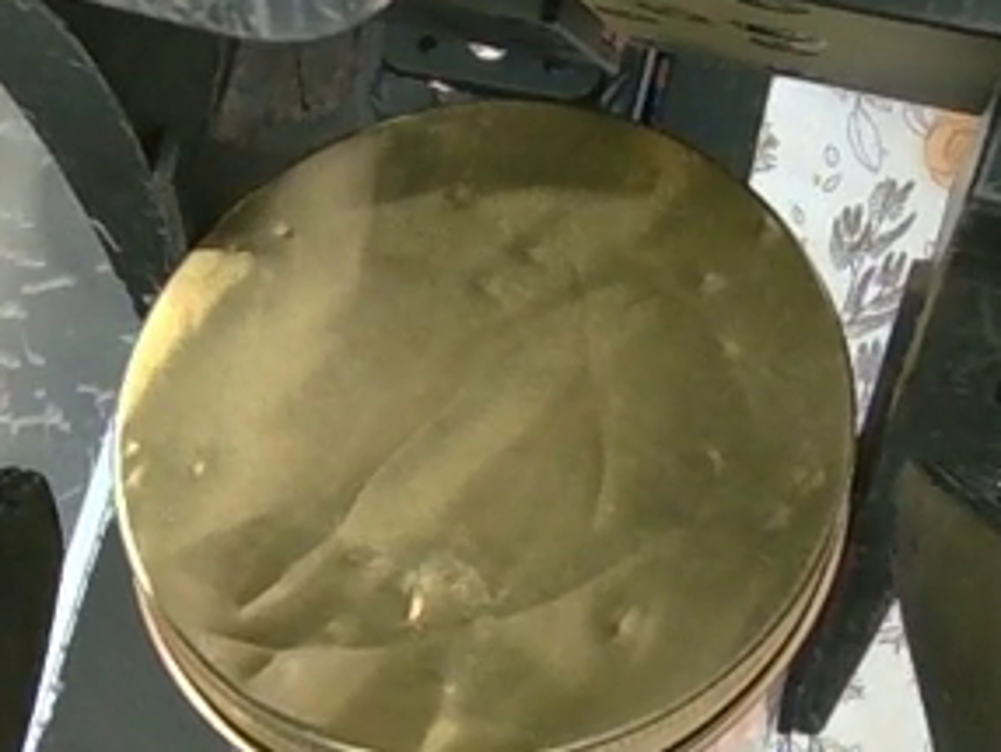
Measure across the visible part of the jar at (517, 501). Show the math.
Real size ≈ 8.0 cm
Edges: (137, 350), (810, 619)
Size in pixels = √((810 - 137)² + (619 - 350)²) = 725 px
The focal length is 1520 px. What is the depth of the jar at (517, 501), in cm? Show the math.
Depth = focal length · real size / size in pixels = 1520 · 8.0 / 725 = 16.8 cm
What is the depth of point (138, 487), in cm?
16.6
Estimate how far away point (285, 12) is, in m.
0.081
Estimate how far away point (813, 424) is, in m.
0.160
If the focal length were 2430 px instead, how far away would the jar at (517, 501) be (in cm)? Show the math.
Depth = focal length · real size / size in pixels = 2430 · 8.0 / 725 = 26.8 cm
